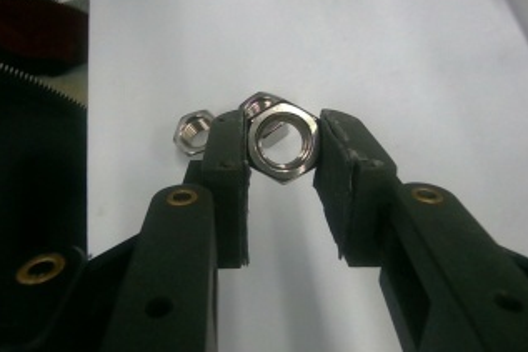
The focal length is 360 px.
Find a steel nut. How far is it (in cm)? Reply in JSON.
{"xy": [195, 122], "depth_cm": 16.6}
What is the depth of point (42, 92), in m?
0.210
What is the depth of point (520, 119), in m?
0.150
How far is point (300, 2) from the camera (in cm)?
19.2
